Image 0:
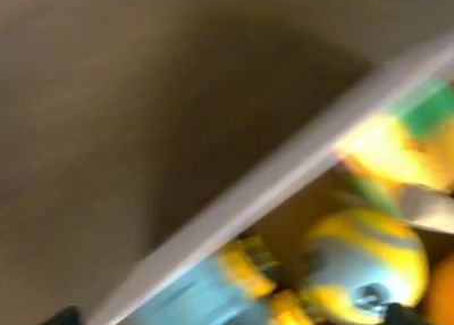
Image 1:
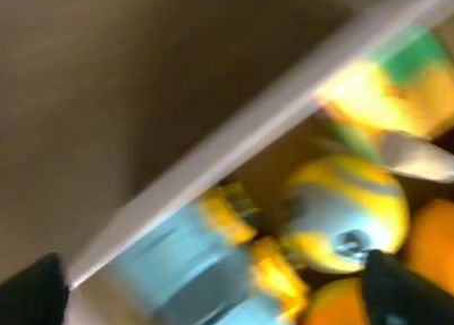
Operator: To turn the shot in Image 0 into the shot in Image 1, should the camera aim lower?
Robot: yes
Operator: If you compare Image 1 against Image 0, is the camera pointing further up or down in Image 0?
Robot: up
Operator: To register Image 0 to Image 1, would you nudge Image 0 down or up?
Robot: up
